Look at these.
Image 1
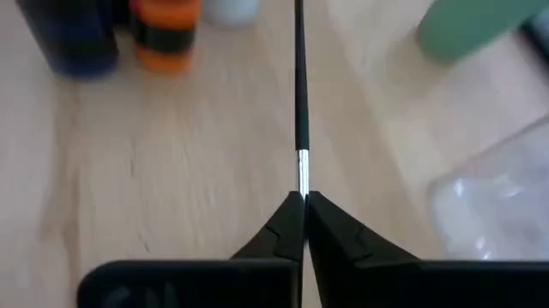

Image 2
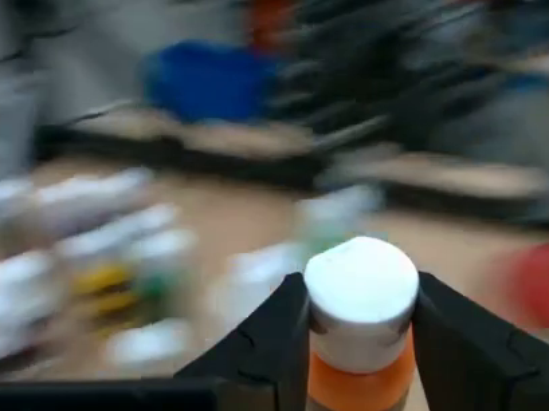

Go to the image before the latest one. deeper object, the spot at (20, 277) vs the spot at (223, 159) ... the spot at (223, 159)
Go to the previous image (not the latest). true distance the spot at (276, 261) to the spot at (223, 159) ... 12.1 centimeters
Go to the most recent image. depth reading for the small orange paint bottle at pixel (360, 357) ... 9.4 centimeters
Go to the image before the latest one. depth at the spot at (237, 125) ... 16.5 centimeters
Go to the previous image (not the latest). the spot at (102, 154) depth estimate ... 13.3 centimeters
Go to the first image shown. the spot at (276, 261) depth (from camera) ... 3.6 centimeters
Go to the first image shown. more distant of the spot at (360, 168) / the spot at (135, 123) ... the spot at (360, 168)
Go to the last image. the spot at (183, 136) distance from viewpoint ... 65.9 centimeters
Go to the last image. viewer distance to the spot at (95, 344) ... 38.3 centimeters
